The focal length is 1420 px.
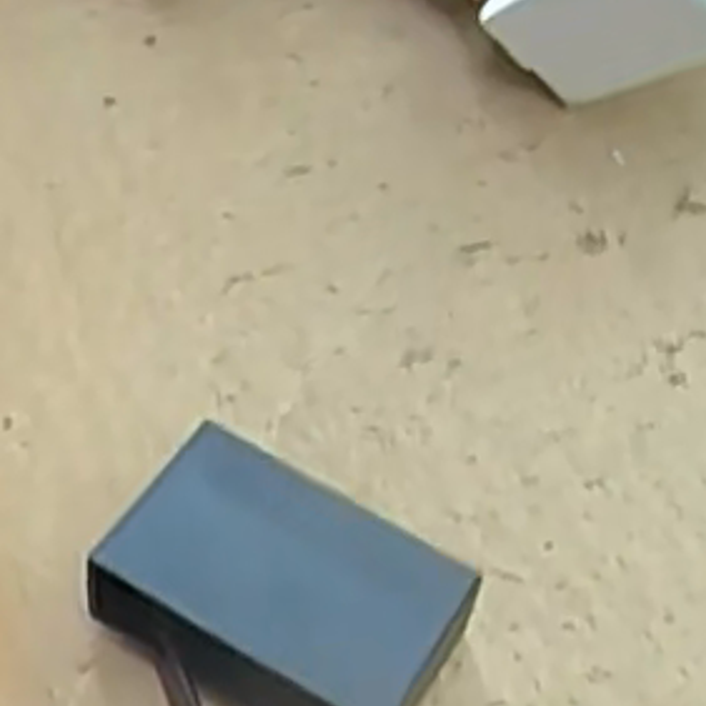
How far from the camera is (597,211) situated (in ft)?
0.841

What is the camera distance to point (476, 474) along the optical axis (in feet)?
0.758

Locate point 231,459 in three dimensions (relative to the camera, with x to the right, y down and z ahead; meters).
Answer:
(-0.018, 0.016, 0.214)

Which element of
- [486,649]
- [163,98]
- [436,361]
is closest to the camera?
[486,649]

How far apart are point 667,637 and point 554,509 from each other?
2.6cm

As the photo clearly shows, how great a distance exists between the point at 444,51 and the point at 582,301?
0.205ft

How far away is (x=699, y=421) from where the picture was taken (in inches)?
9.29

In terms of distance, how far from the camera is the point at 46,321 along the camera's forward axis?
0.246 metres

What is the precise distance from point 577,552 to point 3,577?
0.088 m

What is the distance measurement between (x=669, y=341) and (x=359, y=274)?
5.5 cm

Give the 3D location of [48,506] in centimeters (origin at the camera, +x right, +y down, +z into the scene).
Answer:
(-4.7, 2.4, 22.9)

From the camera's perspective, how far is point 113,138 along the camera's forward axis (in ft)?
0.854

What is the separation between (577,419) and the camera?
23.6 centimetres

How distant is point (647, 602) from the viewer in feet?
0.725

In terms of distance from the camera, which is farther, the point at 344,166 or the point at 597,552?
the point at 344,166

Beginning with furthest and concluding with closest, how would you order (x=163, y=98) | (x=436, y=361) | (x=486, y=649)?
(x=163, y=98) > (x=436, y=361) > (x=486, y=649)

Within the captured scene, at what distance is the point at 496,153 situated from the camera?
0.263 meters

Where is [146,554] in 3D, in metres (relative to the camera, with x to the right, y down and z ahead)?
(-0.028, 0.028, 0.202)

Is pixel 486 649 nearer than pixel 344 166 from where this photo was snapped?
Yes

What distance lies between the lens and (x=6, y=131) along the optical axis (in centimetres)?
26.5

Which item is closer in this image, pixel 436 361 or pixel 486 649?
pixel 486 649

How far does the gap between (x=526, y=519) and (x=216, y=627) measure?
0.056 metres
